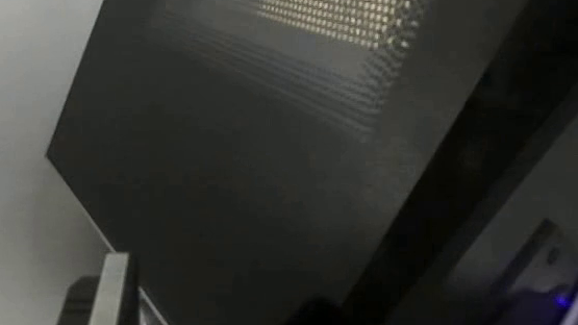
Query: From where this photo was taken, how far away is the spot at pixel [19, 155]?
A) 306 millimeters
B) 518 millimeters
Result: A) 306 millimeters
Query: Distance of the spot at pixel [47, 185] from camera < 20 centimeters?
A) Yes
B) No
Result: B) No
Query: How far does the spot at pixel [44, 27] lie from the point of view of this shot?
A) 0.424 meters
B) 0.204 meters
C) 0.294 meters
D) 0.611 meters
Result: C) 0.294 meters
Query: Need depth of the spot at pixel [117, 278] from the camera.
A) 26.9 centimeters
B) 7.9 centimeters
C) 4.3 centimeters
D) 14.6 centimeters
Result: D) 14.6 centimeters
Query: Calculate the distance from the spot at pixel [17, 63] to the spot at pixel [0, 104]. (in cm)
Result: 1.9 centimeters
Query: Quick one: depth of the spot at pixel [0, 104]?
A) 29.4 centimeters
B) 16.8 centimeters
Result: A) 29.4 centimeters
